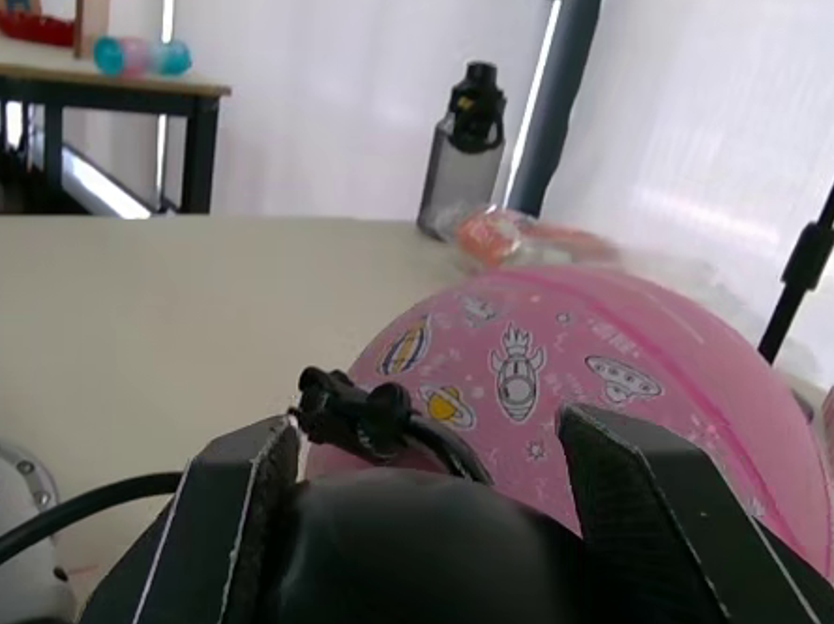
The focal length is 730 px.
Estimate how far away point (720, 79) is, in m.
0.864
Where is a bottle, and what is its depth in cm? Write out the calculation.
Position in the image: (465, 147)
Endpoints: (454, 212), (485, 61)
Size in pixels = sqrt((485 - 454)^2 + (212 - 61)^2) = 154 px
Actual size ≈ 18.1 cm
Depth = focal length * actual size / size in pixels = 730 * 18.1 / 154 = 85.8 cm
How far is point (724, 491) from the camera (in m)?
0.068
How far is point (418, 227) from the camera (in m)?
0.947
